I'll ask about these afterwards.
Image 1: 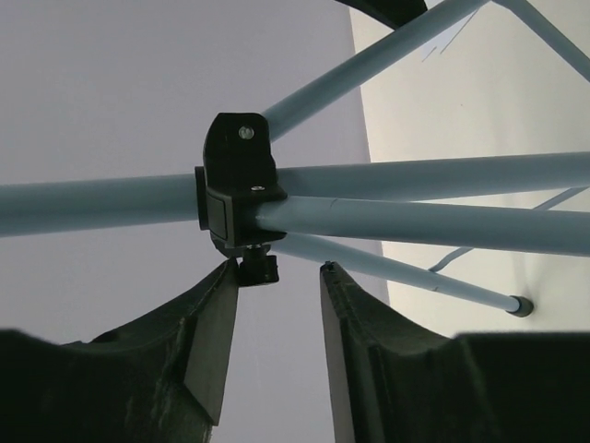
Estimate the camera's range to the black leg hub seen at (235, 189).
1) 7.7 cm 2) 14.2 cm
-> 2
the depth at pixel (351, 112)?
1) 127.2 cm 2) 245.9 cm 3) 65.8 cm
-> 3
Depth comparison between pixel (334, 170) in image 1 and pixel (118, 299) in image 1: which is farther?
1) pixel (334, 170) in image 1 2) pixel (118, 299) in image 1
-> 2
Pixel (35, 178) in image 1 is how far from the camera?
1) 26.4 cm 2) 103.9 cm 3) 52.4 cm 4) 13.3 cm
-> 3
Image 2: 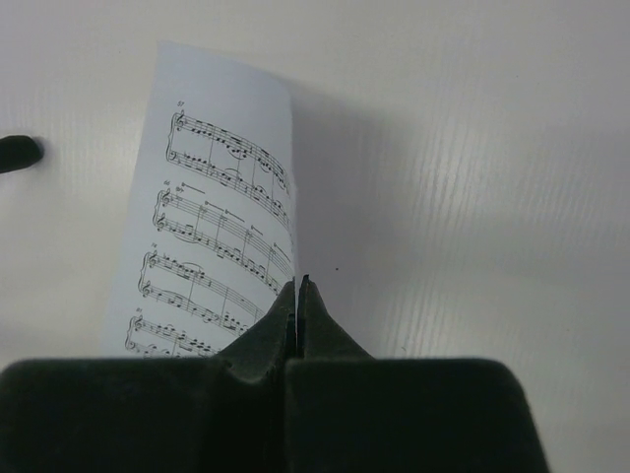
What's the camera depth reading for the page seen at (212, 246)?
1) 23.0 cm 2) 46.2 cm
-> 1
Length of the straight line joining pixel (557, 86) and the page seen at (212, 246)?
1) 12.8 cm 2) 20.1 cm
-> 2
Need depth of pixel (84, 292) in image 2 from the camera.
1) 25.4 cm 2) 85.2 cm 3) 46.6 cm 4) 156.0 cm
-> 1
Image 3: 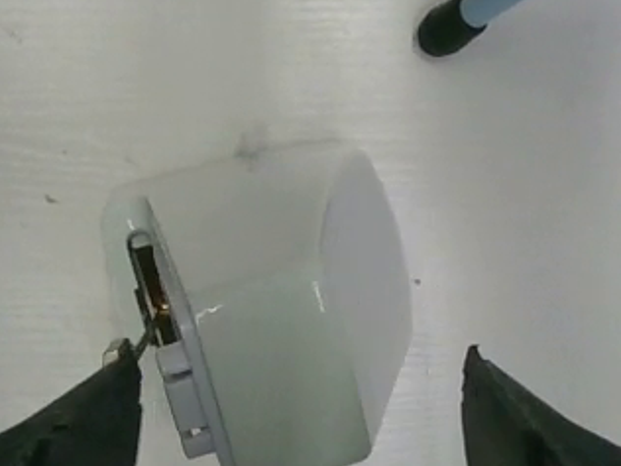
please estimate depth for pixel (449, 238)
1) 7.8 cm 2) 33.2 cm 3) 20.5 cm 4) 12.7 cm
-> 2
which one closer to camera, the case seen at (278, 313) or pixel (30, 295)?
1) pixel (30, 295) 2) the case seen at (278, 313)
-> 2
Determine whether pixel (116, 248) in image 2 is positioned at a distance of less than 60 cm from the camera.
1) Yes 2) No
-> 1
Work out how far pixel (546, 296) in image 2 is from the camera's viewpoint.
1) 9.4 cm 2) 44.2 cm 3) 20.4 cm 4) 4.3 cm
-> 3
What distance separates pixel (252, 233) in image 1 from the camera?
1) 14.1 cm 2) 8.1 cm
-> 1
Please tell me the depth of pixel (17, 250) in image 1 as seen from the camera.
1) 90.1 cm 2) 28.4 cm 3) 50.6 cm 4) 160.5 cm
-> 3
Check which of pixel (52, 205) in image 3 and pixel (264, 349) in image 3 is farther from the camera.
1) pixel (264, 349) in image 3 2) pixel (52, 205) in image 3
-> 2
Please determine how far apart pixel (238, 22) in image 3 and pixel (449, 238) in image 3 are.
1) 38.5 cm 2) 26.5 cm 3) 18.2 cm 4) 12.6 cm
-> 4
